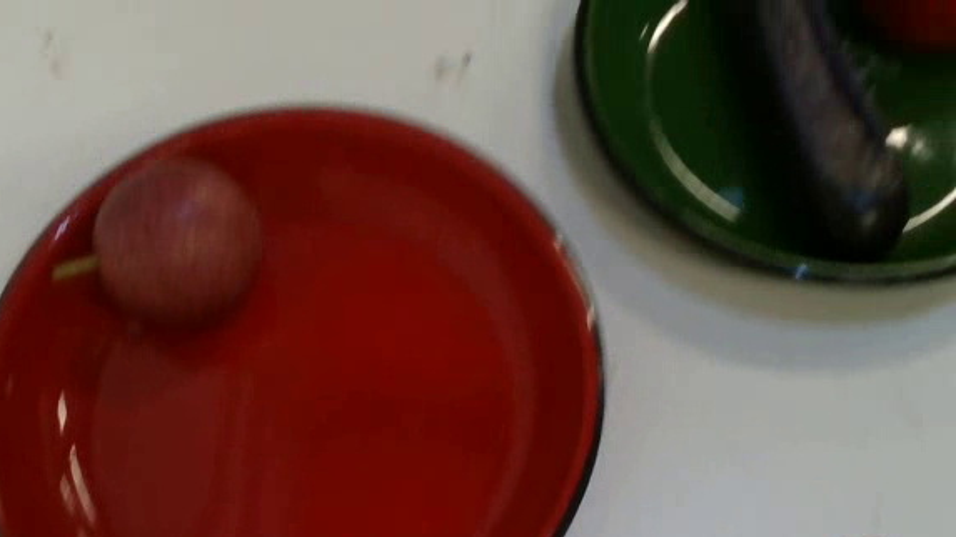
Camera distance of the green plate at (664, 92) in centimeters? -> approximately 46.6cm
